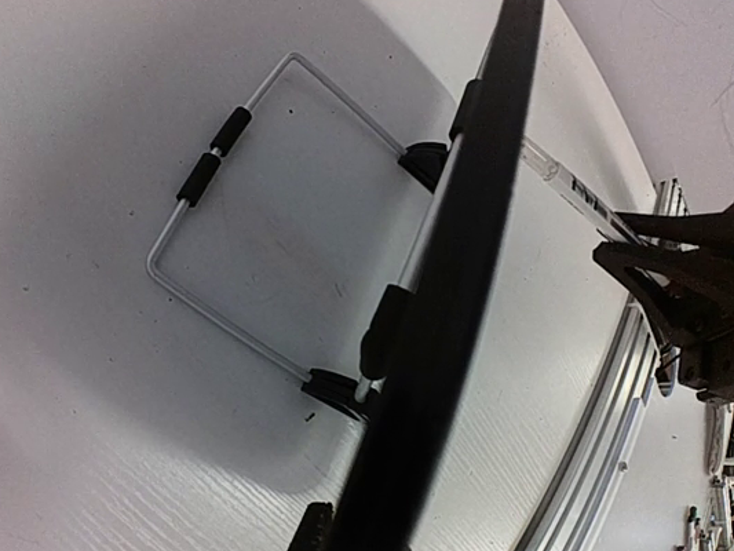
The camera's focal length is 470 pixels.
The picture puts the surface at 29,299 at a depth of 16.0cm.
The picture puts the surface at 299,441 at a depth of 22.4cm.
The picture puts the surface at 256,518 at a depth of 20.3cm.
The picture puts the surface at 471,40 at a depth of 37.8cm.
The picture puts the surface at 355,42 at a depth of 29.2cm.
